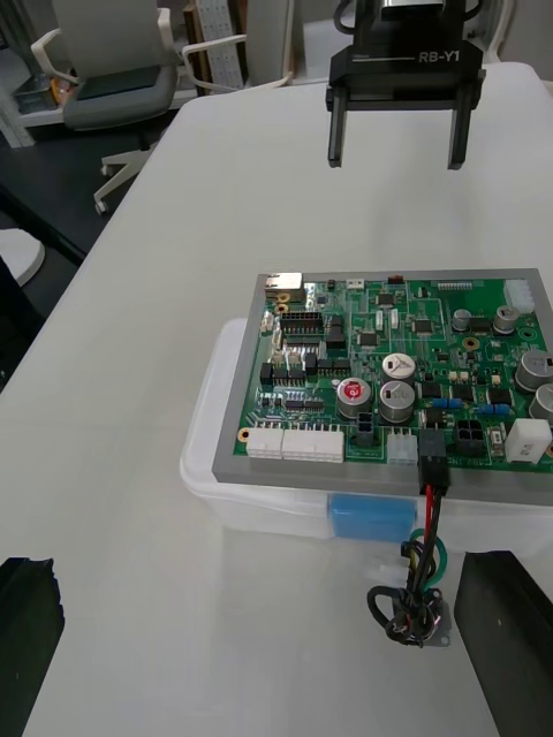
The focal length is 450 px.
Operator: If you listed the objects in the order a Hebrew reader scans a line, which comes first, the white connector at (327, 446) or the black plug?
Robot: the black plug
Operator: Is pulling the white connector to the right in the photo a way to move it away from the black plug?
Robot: no
